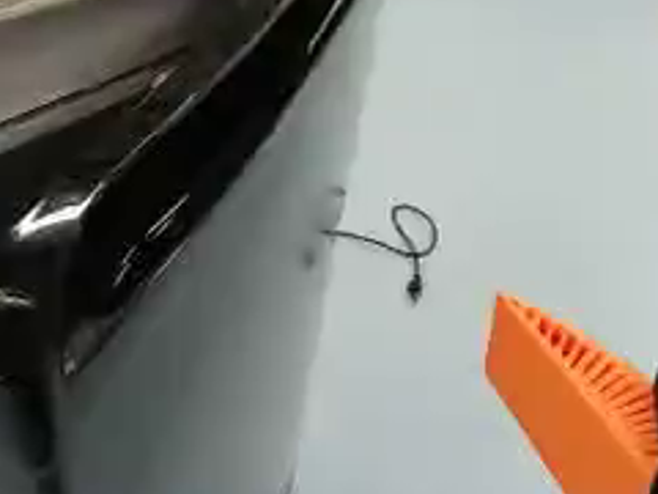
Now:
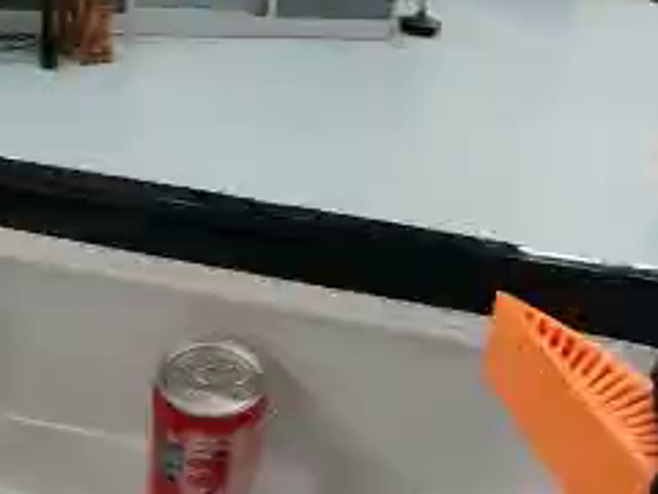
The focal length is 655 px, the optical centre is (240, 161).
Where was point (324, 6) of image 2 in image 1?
out of view
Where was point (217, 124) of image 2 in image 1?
out of view
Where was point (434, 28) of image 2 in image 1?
out of view
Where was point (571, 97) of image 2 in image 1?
out of view
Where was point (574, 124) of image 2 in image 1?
out of view
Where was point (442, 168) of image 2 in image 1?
out of view
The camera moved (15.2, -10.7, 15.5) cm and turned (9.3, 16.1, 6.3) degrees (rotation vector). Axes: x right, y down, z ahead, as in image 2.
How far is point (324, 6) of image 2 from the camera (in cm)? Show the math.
Same point in image 1: out of view, so can't triangulate
Depth ≈ 405.1 cm
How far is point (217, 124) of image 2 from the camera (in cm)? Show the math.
Same point in image 1: out of view, so can't triangulate
Depth ≈ 265.7 cm
